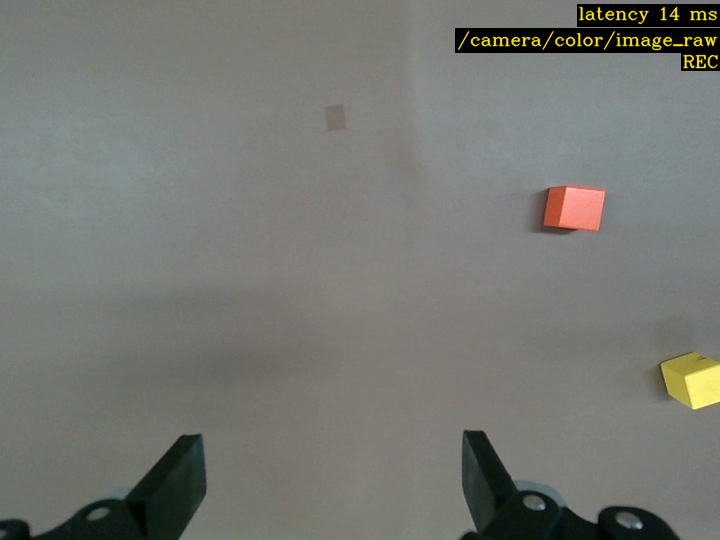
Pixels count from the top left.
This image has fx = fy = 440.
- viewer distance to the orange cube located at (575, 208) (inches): 20.2
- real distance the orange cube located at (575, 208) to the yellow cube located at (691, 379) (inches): 10.6
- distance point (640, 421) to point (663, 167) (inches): 13.7
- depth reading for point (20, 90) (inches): 21.2
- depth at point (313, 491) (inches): 24.4
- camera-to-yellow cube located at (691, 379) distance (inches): 21.6
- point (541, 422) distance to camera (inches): 23.8
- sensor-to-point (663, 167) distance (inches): 21.7
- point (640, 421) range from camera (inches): 23.8
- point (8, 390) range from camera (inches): 23.5
